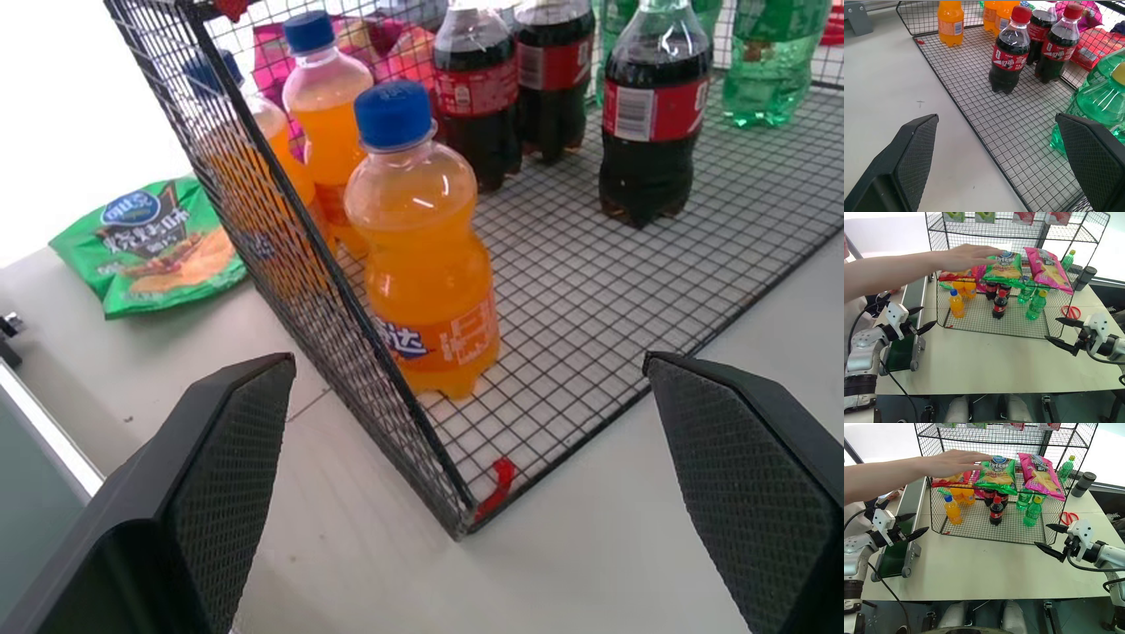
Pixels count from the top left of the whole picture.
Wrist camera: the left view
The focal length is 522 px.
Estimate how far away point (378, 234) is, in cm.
22.1
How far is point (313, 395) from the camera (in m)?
0.310
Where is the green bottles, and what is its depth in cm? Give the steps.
Location: (765, 53)
Opposite edges: (732, 55), (811, 68)
Size in pixels = sqrt((811 - 732)^2 + (68 - 55)^2) = 80 px
True size: about 5.9 cm
Distance from the camera = focal length * true size / size in pixels = 522 * 5.9 / 80 = 38.5 cm
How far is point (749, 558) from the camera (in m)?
0.073
